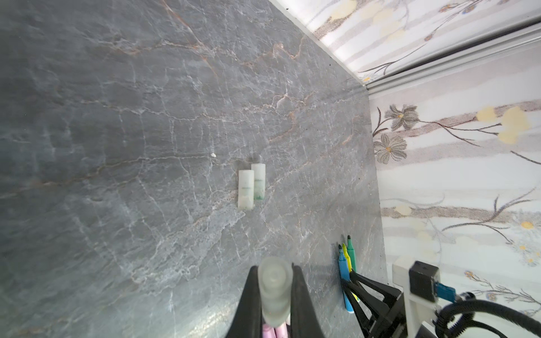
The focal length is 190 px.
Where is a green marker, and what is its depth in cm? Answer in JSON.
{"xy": [350, 245], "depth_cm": 37.4}
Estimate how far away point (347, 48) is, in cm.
46.1
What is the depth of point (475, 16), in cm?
42.2
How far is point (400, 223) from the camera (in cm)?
66.4
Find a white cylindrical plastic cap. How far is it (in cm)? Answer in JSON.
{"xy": [245, 204], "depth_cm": 18.2}
